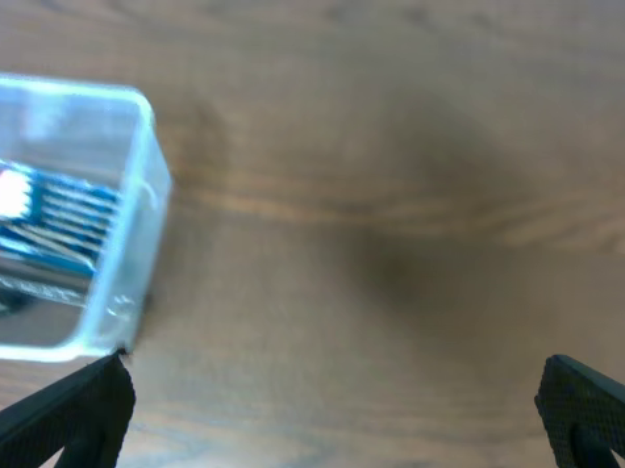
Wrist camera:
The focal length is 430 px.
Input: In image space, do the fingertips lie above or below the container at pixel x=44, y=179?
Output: below
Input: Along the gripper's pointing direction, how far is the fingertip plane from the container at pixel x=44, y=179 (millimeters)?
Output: 274
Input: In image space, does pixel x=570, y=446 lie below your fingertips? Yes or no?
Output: yes
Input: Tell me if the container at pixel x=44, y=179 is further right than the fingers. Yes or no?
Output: no
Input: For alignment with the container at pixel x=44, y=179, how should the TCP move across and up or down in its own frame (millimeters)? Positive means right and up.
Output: (-247, -36)
